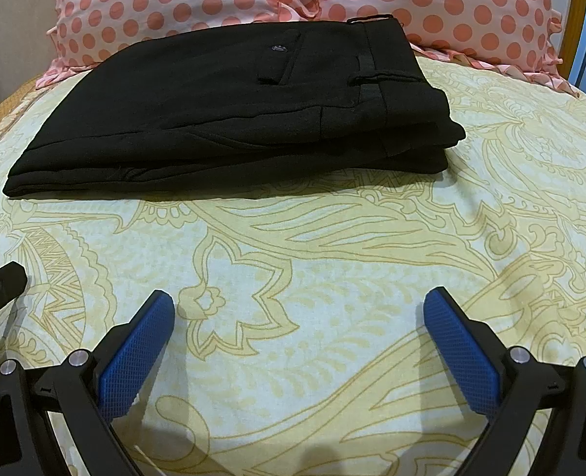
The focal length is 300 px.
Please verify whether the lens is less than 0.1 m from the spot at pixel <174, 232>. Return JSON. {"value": false}
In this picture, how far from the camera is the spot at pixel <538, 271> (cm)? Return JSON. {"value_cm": 11.1}
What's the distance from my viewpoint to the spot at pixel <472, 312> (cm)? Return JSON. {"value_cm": 10.6}
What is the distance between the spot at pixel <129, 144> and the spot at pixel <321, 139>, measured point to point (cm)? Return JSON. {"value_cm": 10.2}
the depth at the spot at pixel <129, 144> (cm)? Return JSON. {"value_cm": 13.8}
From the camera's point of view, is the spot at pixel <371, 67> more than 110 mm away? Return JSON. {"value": true}
